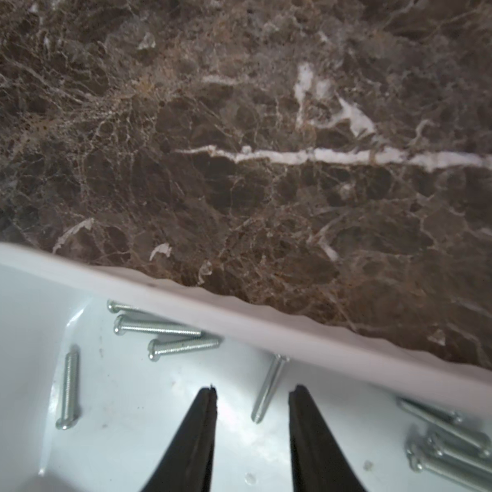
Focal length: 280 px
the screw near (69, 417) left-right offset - Left by 3.6 inches
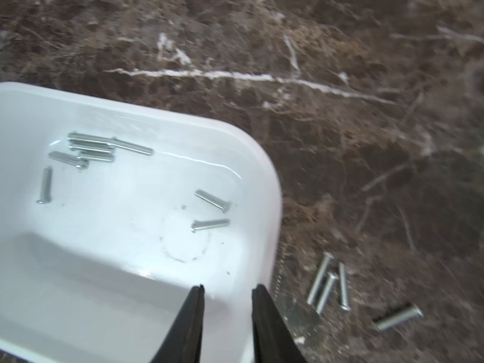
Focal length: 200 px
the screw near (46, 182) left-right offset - Left by 7.1 inches
